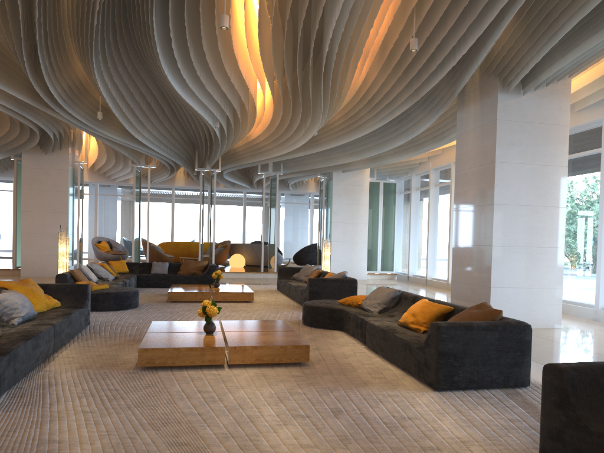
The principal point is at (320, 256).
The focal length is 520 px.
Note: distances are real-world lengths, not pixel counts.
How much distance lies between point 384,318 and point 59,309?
13.4 feet

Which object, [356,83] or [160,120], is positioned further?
[160,120]

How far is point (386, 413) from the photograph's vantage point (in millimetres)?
3799

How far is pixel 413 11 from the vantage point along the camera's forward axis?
21.3 ft

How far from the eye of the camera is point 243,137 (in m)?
13.8

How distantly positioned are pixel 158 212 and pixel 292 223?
6046 mm

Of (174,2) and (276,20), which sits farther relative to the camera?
(276,20)

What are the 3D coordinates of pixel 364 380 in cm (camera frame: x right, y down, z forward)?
(39, 111, 468)

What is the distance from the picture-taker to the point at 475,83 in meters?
8.40

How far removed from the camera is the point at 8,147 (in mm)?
14705

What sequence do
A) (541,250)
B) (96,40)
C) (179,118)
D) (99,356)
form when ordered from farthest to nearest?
(179,118)
(541,250)
(96,40)
(99,356)

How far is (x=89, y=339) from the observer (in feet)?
20.3

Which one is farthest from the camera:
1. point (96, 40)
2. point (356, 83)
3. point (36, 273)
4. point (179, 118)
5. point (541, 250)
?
point (36, 273)

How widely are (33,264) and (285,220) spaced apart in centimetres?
1167

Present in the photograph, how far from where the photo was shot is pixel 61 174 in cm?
1520

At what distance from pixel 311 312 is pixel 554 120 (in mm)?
4717

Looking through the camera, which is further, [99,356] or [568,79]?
[568,79]

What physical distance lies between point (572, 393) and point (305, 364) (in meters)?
2.86

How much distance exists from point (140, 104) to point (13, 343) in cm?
670

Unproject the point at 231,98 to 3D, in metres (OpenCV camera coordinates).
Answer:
(-1.62, -2.90, 9.56)

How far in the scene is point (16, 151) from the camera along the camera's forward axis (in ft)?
48.8

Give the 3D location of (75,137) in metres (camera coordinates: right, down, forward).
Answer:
(-7.16, -3.48, 15.29)

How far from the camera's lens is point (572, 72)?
7.44 meters
